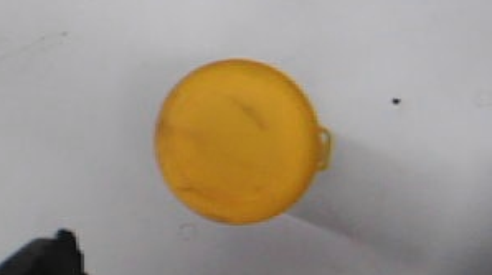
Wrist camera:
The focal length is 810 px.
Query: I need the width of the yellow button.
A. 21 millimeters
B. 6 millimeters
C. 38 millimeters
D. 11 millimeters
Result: C
